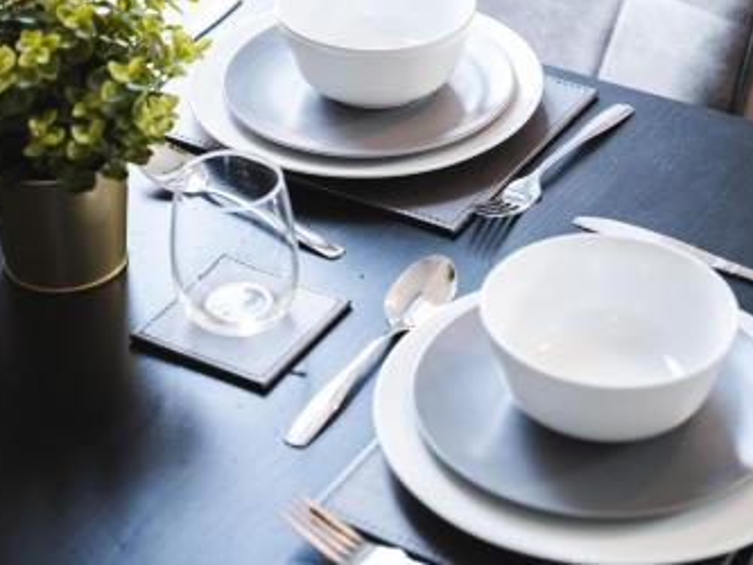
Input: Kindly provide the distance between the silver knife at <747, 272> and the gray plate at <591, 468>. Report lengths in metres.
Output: 0.24 metres
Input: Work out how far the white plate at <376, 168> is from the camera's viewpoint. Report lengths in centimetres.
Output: 189 centimetres
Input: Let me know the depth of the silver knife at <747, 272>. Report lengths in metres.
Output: 1.79 metres
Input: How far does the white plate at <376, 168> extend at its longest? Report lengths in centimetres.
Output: 24 centimetres
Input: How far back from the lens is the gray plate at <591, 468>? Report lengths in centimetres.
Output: 161 centimetres
